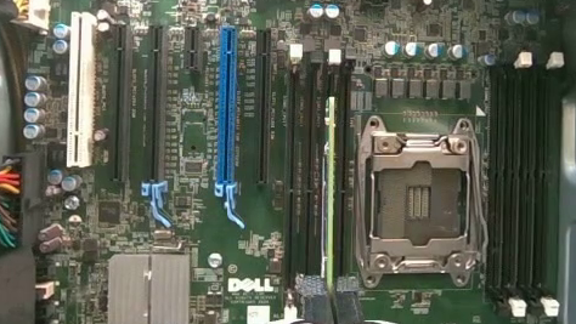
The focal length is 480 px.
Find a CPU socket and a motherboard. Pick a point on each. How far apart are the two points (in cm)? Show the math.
CPU socket: pixel (417, 195), depth ~ 28.8 cm
Motherboard: pixel (254, 126), depth ~ 28.2 cm
Offset across the image ~ 10.6 cm
Depth offset = 28.8 - 28.2 = 0.6 cm
Total distance = sqrt(offset across the image**2 + depth offset**2) = sqrt(10.6**2 + 0.6**2) = 10.6 cm
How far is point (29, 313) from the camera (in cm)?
24.2
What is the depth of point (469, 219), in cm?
29.0
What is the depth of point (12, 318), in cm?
22.7
